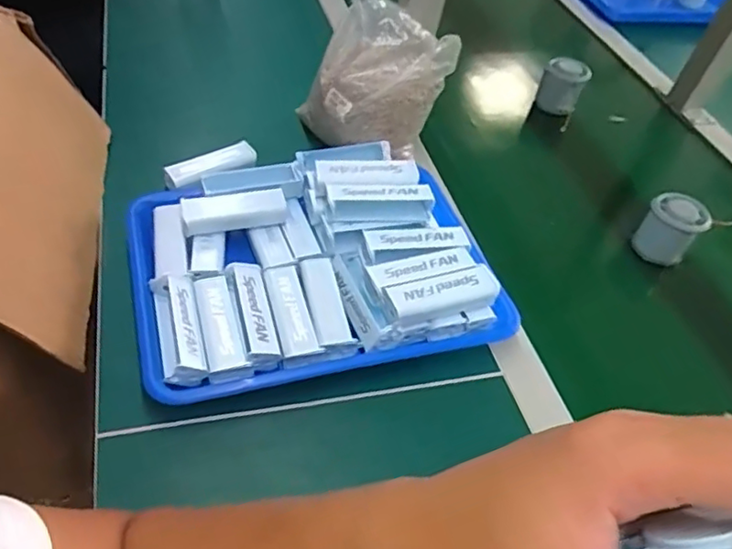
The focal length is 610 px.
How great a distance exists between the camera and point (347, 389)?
0.518 meters

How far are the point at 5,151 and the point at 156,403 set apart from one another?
0.305 metres

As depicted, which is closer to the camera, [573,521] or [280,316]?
[573,521]

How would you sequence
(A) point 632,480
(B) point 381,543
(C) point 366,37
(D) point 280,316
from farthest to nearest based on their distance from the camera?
(C) point 366,37
(D) point 280,316
(B) point 381,543
(A) point 632,480

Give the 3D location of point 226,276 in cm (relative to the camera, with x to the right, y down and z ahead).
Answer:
(-13.0, 0.2, 54.7)

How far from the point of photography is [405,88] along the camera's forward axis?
65.7cm

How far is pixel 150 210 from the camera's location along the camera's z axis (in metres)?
0.602

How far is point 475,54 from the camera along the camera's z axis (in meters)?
1.974

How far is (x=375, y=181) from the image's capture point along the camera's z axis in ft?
1.956

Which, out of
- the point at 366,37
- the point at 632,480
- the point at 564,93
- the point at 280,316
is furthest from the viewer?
the point at 564,93

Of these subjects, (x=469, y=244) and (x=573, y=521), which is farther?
(x=469, y=244)

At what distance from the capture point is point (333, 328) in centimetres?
52.9

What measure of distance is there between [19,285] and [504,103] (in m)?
1.713

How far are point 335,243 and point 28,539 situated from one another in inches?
14.63

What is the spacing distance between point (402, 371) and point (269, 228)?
19.7cm

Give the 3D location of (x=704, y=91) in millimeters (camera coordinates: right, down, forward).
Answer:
(465, -255, 896)

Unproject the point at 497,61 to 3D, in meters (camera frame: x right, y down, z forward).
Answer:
(0.410, -0.679, 1.988)

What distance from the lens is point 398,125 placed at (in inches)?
26.96

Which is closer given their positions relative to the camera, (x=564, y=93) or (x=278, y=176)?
(x=278, y=176)

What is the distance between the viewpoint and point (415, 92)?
26.19 inches

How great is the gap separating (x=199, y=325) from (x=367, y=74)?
0.341 m

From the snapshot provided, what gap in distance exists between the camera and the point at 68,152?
1.990ft

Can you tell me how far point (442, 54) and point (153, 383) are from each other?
1.445 feet
